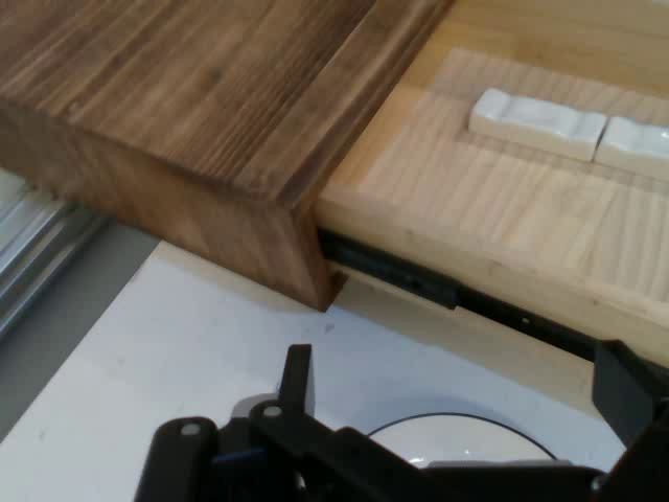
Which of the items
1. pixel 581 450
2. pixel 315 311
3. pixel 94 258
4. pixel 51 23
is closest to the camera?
pixel 581 450

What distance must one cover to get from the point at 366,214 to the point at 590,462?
0.216 meters

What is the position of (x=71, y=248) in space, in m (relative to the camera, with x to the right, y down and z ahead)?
(-0.264, -0.002, 0.639)

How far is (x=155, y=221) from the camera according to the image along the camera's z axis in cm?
54.9

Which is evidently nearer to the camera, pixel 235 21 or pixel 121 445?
pixel 121 445

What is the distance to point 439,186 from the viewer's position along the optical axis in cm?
53.7

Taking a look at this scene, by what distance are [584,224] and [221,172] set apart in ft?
0.926

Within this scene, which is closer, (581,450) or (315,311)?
(581,450)

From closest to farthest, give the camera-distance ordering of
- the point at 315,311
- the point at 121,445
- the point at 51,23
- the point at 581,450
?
the point at 581,450 < the point at 121,445 < the point at 315,311 < the point at 51,23

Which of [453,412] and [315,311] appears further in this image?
[315,311]

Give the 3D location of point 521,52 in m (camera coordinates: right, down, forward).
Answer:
(0.176, -0.187, 0.604)

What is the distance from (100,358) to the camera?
51.5 cm

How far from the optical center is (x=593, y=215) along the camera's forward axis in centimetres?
50.0

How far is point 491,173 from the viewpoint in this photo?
0.538 metres

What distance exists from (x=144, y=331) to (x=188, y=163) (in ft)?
0.537

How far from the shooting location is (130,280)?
55.9cm

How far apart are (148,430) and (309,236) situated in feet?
0.624

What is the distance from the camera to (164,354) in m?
0.509

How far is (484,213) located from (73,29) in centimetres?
38.5

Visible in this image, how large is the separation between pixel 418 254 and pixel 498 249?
5.4cm

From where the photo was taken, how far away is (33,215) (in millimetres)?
634

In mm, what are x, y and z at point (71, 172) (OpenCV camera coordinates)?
(-231, -69, 560)

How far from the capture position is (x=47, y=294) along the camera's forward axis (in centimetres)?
60.7
